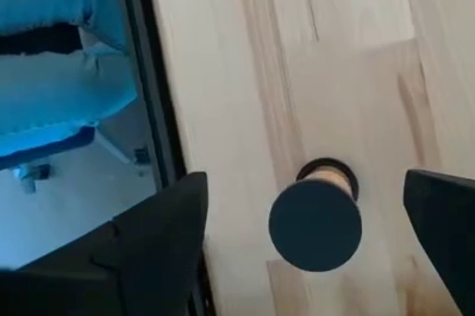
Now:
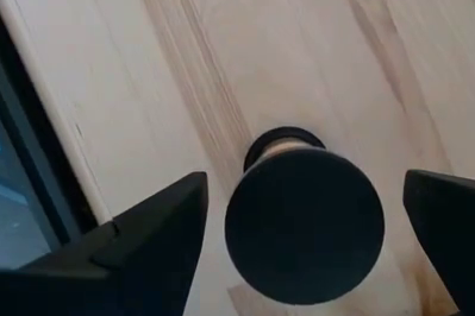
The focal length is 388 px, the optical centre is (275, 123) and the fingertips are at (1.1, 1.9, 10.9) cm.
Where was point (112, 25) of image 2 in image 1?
[228, 62]
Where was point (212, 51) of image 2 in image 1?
[290, 92]
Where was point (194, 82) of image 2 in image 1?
[274, 110]
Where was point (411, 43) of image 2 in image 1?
[438, 115]
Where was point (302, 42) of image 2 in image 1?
[356, 99]
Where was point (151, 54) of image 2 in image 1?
[250, 86]
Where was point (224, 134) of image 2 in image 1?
[287, 153]
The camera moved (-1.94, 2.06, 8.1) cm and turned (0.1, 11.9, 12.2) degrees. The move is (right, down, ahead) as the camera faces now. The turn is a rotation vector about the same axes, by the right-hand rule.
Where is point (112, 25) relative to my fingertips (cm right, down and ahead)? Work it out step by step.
Same point in image 1: (228, 62)
Lens distortion: small
With the camera's turn undone = (228, 62) rotated by (-0.1, -11.9, -12.2) degrees = (131, 80)
Disparity in y = 80 − 25 = 55 px
Pixels from centre = 80 − 123 = -43 px
Depth = (focal length × move down − pixels from centre × move ahead) ÷ disparity = (388 × 2.06 − (-43) × 8.1) ÷ 55 = (799.28 − (-348.3)) ÷ 55 = 1147.58 ÷ 55 = 20.9 cm
Right of the camera = (x − centre x) × depth ÷ focal length = (112 − 275) × 20.9 ÷ 388 = -8.8 cm
Down from the camera = (y − centre y) × depth ÷ focal length = (25 − 123) × 20.9 ÷ 388 = -5.3 cm
Offset = (right, down, depth) − fingertips = (-8.8, -5.3, 20.9) − (1.1, 1.9, 10.9) = (-9.9, -7.2, 10.0) cm
Is that point where the fingertips would close? no
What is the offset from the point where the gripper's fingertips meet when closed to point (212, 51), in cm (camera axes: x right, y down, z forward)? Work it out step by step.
Same point in image 1: (290, 92)
Lens distortion: small
With the camera's turn undone = (290, 92) rotated by (-0.1, -11.9, -12.2) degrees = (202, 98)
Disparity in y = 98 − 51 = 47 px
Pixels from centre = 98 − 123 = -25 px
Depth = (focal length × move down − pixels from centre × move ahead) ÷ disparity = (388 × 2.06 − (-25) × 8.1) ÷ 47 = (799.28 − (-202.5)) ÷ 47 = 1001.78 ÷ 47 = 21.3 cm
Right of the camera = (x − centre x) × depth ÷ focal length = (212 − 275) × 21.3 ÷ 388 = -3.5 cm
Down from the camera = (y − centre y) × depth ÷ focal length = (51 − 123) × 21.3 ÷ 388 = -4.0 cm
Offset = (right, down, depth) − fingertips = (-3.5, -4.0, 21.3) − (1.1, 1.9, 10.9) = (-4.6, -5.9, 10.4) cm
Is that point where the fingertips would close? no
